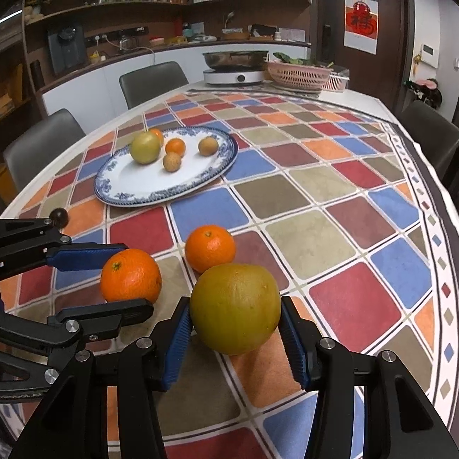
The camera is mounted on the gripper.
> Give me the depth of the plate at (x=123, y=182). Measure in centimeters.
roughly 26.9cm
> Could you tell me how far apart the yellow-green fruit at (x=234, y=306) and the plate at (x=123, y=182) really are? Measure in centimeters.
roughly 26.2cm
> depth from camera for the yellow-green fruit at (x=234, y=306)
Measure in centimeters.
roughly 9.5cm
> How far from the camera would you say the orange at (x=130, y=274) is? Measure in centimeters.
roughly 11.0cm
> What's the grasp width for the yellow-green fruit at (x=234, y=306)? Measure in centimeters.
roughly 4.6cm
